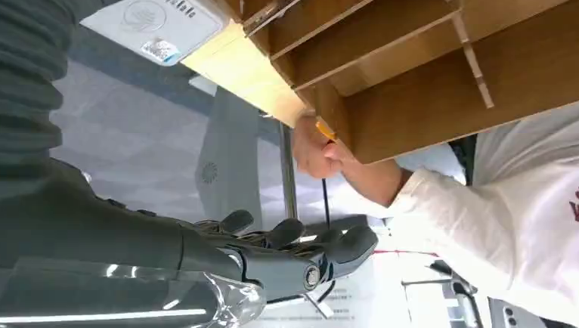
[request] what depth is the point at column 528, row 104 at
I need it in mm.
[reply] 197 millimeters
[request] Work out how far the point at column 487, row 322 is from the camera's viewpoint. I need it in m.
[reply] 1.840 meters
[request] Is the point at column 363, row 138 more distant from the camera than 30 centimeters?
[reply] no
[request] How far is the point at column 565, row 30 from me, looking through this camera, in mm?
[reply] 195 millimeters
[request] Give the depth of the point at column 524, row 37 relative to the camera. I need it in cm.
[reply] 20.7 centimeters
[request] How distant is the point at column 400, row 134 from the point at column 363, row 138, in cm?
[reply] 2.9 centimeters
